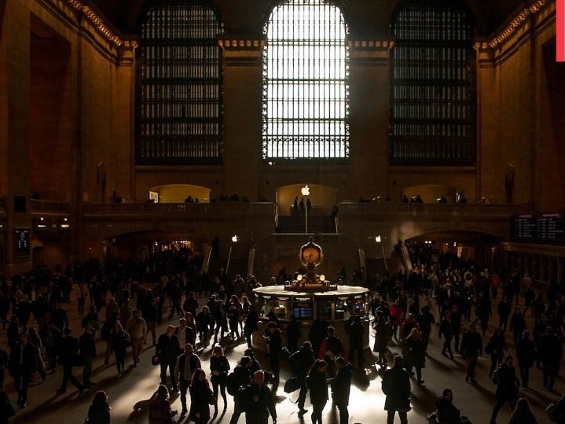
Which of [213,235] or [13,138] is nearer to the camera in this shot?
[13,138]

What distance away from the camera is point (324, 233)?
111 ft

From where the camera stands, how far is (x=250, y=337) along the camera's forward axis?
14014 millimetres

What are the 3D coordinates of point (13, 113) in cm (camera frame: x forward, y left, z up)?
(2977, 1159, 424)

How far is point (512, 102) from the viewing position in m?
40.2

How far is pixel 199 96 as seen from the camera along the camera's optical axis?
47.7 metres

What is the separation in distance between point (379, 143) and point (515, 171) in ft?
33.5

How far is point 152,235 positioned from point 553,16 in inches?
973

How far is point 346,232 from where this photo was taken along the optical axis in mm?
34842

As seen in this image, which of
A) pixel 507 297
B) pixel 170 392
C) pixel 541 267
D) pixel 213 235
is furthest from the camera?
pixel 213 235

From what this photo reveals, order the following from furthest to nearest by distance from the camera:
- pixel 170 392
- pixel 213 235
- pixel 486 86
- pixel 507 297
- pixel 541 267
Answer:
pixel 486 86
pixel 213 235
pixel 541 267
pixel 507 297
pixel 170 392

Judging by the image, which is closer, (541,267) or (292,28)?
(541,267)

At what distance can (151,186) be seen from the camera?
4792 cm

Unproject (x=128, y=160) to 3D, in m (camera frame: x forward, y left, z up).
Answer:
(47.14, 10.63, 3.53)

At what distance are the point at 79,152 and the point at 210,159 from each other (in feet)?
38.2

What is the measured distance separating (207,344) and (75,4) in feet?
84.1

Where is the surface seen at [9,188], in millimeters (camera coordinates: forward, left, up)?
(29016, 11511, 986)

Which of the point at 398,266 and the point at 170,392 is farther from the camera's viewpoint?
the point at 398,266

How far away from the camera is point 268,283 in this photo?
3026 centimetres

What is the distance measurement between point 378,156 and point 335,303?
3065 centimetres

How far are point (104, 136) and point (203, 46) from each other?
32.8 ft

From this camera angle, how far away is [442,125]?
4697 centimetres

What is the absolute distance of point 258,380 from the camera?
879 cm
